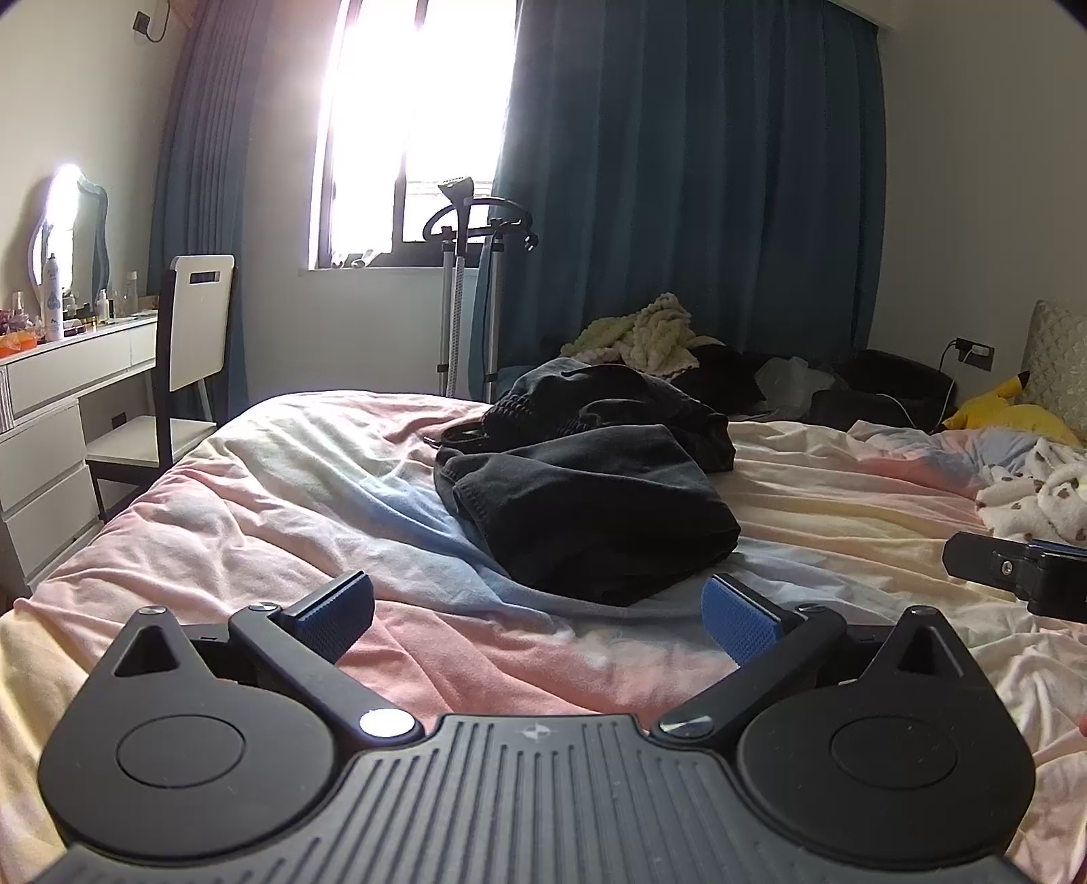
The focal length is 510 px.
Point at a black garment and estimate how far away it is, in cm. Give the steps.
Location: (609, 514)
Opposite edges: (480, 534), (722, 502)
Span in pixels = sqrt((722 - 480)^2 + (534 - 502)^2) = 244 px
Actual span ≈ 21.5 cm
Distance = focal length * actual span / span in pixels = 510 * 21.5 / 244 = 44.9 cm
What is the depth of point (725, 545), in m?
0.445
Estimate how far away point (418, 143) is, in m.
1.697
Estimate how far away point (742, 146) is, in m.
1.593
